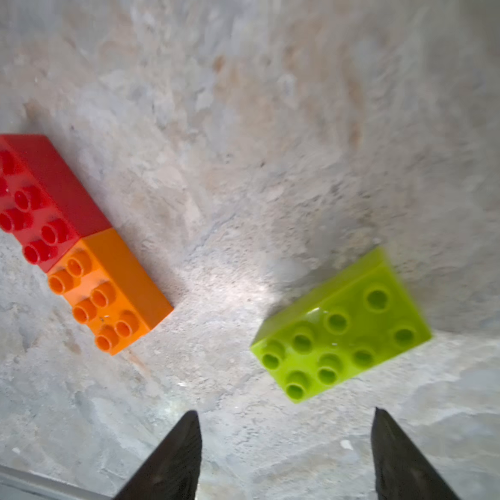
### right shift needed to reach the lime brick seen at (x=341, y=326)?
Yep

### How far is the lime brick seen at (x=341, y=326) from me, looking through this camera? A rough figure will do.
10 cm

